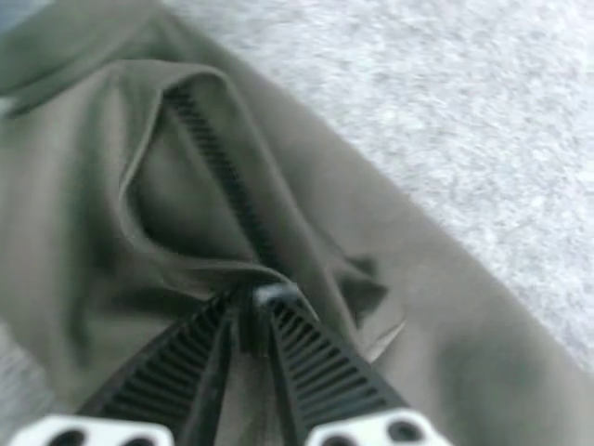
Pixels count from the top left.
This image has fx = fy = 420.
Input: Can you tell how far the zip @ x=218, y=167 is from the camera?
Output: 14.6cm
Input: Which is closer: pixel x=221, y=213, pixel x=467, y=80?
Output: pixel x=221, y=213
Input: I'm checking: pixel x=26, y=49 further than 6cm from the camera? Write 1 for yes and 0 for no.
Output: 1
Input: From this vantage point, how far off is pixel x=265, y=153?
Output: 14.8cm
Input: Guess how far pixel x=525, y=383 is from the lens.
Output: 13.6cm
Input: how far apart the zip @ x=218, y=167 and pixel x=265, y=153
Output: 1.7cm
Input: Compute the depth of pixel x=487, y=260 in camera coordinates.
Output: 16.5cm
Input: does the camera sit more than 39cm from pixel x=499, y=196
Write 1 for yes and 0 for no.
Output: 0
